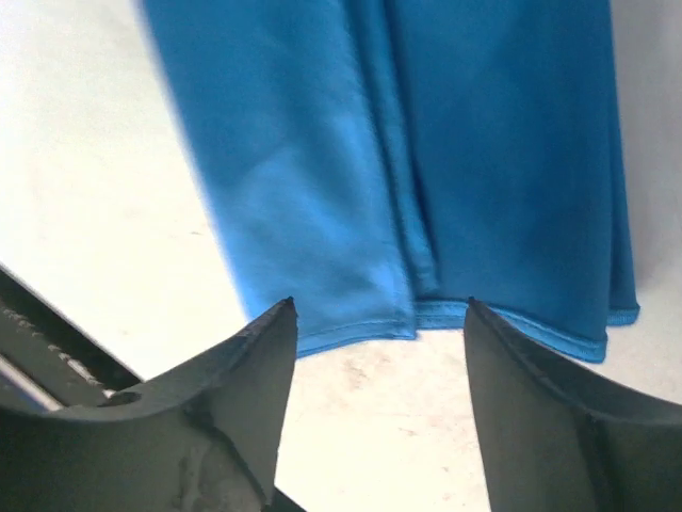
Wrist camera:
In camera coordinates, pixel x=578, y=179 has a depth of 0.138 m.
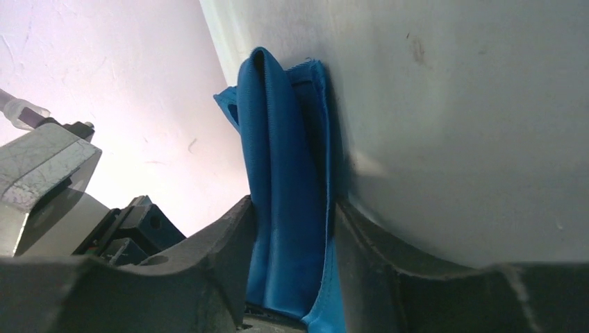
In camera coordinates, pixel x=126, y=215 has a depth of 0.163 m.
